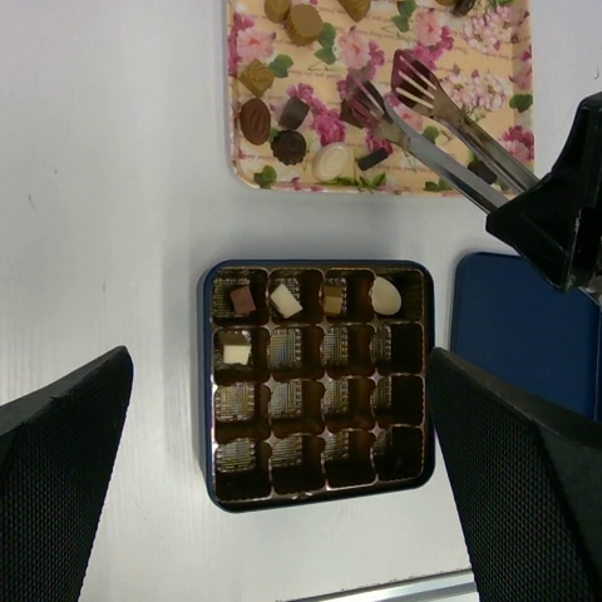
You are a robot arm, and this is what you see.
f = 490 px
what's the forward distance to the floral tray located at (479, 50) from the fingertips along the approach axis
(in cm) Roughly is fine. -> Around 40 centimetres
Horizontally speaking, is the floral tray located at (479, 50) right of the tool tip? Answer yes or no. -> Yes
